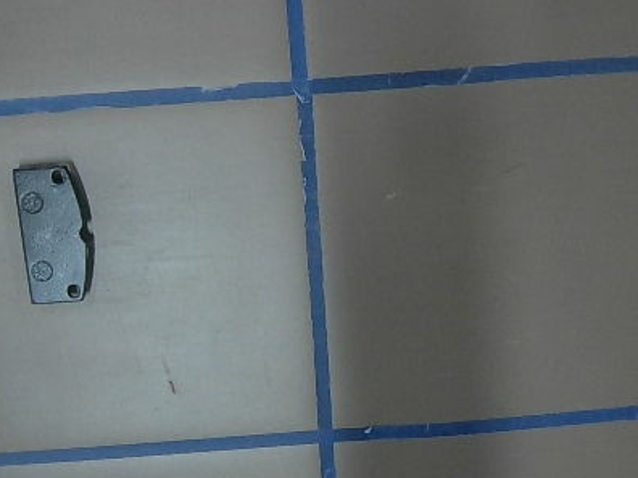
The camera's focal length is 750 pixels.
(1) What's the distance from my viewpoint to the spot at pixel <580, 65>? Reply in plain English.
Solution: From where the picture was taken, the spot at pixel <580, 65> is about 47.6 centimeters away.
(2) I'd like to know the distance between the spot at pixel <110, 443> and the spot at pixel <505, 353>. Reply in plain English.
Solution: The actual distance between the spot at pixel <110, 443> and the spot at pixel <505, 353> is close to 27.8 centimeters.
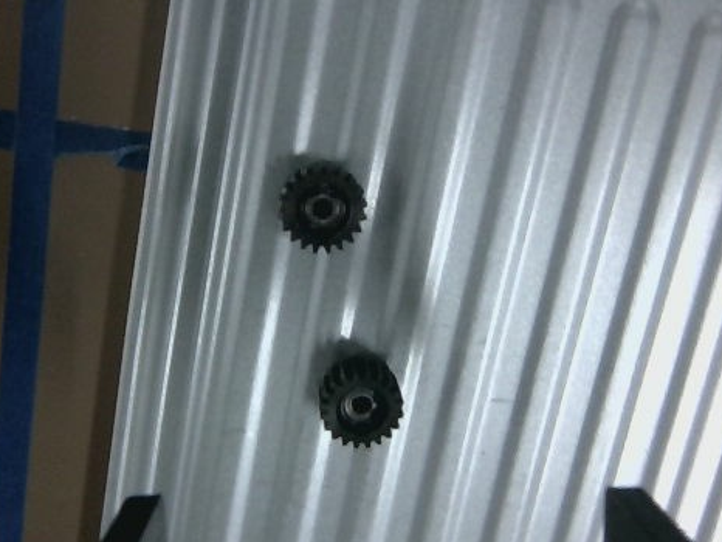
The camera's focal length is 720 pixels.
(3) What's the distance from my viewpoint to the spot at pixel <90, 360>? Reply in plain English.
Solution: From where the picture was taken, the spot at pixel <90, 360> is about 19.2 centimeters away.
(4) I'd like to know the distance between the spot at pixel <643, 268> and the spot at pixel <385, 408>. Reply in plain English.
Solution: The actual distance between the spot at pixel <643, 268> and the spot at pixel <385, 408> is close to 7.7 centimeters.
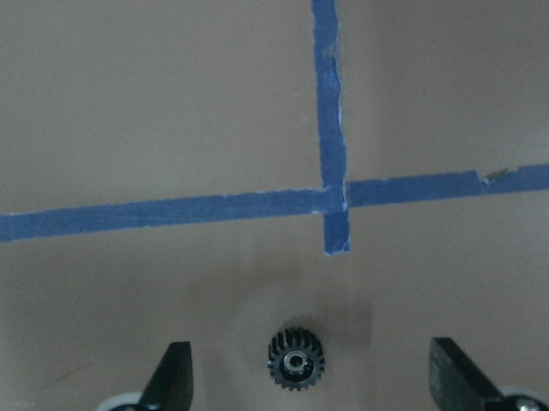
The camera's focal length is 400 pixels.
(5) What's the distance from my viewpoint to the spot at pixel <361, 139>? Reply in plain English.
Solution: From where the picture was taken, the spot at pixel <361, 139> is about 14.6 centimeters away.
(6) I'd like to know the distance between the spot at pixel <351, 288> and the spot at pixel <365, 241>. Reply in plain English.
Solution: The actual distance between the spot at pixel <351, 288> and the spot at pixel <365, 241> is close to 2.0 centimeters.
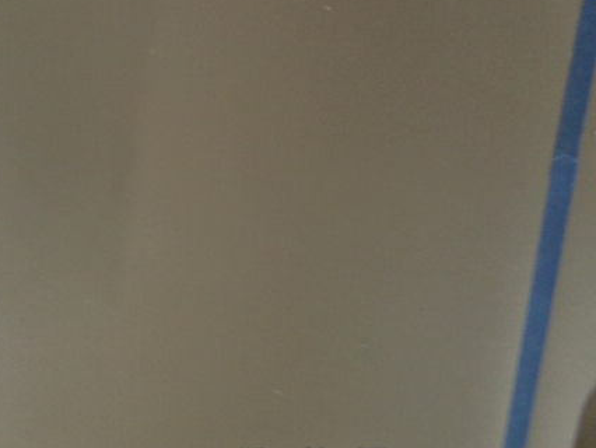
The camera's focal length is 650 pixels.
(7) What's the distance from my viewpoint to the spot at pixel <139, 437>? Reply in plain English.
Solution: From where the picture was taken, the spot at pixel <139, 437> is about 25.9 centimeters away.
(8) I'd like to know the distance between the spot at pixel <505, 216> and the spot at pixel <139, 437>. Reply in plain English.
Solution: The actual distance between the spot at pixel <505, 216> and the spot at pixel <139, 437> is close to 17.2 centimeters.
